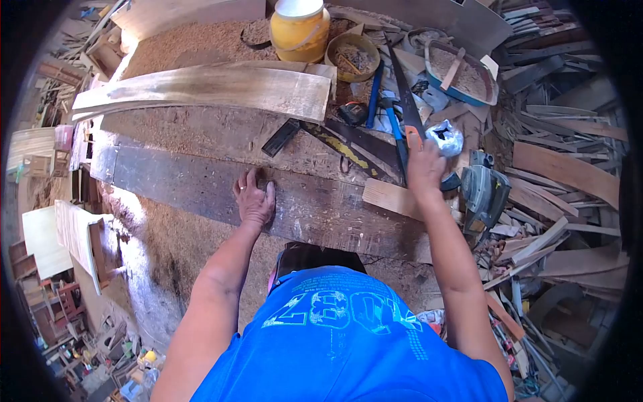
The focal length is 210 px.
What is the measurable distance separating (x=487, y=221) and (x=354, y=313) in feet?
1.59

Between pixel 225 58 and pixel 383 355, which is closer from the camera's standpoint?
pixel 383 355

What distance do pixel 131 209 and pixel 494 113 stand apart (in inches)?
132.57

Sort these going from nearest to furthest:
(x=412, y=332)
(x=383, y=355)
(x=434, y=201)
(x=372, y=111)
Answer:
(x=383, y=355)
(x=412, y=332)
(x=434, y=201)
(x=372, y=111)

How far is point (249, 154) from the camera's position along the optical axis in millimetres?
556

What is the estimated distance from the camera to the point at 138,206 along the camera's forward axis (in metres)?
1.29

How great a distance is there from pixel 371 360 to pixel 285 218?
1.434 ft

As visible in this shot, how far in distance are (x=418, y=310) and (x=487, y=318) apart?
131.2 cm

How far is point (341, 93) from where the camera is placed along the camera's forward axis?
1.826 feet

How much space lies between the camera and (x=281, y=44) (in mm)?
435

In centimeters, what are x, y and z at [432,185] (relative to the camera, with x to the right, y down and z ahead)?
(24.8, -4.1, 41.1)

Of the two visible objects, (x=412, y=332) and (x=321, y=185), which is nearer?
(x=412, y=332)

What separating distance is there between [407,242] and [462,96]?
49.3cm

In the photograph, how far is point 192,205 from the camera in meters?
0.56

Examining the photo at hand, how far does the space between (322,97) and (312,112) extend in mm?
43

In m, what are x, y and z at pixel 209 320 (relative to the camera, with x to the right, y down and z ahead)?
(-0.146, 0.153, 0.209)

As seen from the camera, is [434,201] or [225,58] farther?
[225,58]

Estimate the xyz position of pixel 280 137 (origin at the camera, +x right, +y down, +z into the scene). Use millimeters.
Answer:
(-107, -178, 521)

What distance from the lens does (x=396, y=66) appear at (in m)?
0.50

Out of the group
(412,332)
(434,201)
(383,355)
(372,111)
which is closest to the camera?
(383,355)

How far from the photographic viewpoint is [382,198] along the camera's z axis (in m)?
0.53

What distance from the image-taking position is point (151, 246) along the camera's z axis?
4.435ft

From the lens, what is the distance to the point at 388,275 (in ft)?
4.31
